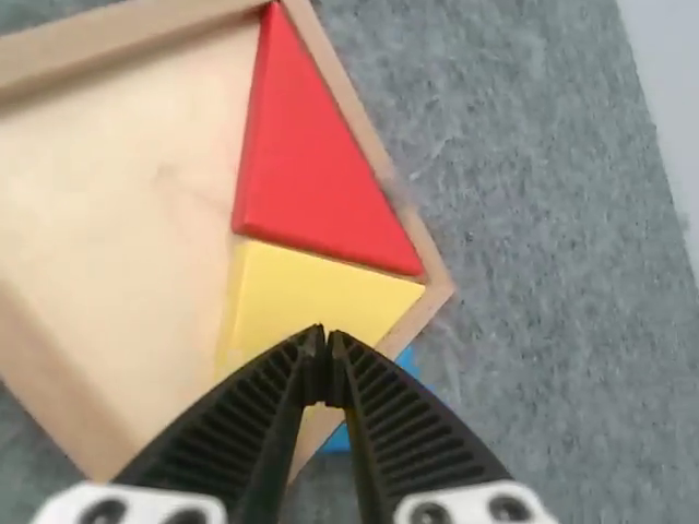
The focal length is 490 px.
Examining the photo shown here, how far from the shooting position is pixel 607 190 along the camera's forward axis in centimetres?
28.1

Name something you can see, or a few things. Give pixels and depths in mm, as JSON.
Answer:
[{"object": "red triangle", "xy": [311, 186], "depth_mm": 143}, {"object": "tray", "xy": [110, 37], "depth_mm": 116}]

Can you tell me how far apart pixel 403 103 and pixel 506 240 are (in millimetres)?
75

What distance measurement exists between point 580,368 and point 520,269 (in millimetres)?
62

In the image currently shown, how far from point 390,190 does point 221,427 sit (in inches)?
3.85

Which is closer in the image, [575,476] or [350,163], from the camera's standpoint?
[350,163]

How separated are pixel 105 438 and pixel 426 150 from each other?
0.466 feet

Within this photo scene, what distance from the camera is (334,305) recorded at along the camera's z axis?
143 mm

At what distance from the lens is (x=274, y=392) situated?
0.335 ft

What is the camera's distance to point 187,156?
0.129 m

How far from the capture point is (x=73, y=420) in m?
0.101

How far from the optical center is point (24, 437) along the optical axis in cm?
10.2

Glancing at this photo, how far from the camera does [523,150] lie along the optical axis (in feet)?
0.763

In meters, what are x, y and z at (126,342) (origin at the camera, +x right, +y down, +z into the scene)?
(-0.054, 0.018, 0.115)

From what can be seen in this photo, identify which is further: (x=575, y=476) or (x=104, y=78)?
(x=575, y=476)

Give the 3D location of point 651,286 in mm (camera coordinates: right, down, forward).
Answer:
(177, 15, 300)

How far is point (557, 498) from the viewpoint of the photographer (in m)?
0.211

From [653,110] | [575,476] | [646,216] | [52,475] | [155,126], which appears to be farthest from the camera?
[653,110]
